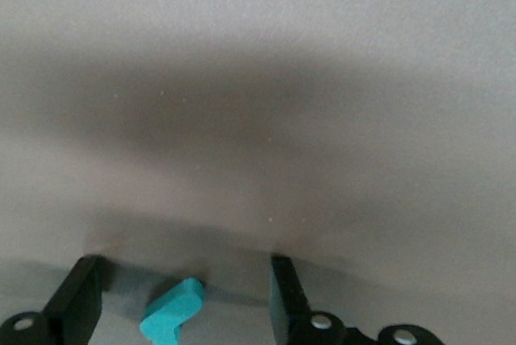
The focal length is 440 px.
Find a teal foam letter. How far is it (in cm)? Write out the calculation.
Position in the image: (173, 313)
Endpoints: (152, 343), (192, 276)
Size in pixels = √((192 - 152)² + (343 - 276)²) = 78 px
True size ≈ 2.7 cm
Depth = focal length · true size / size in pixels = 440 · 2.7 / 78 = 15.2 cm
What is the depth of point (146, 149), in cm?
14.2
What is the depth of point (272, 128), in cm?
13.8
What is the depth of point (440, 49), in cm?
13.1
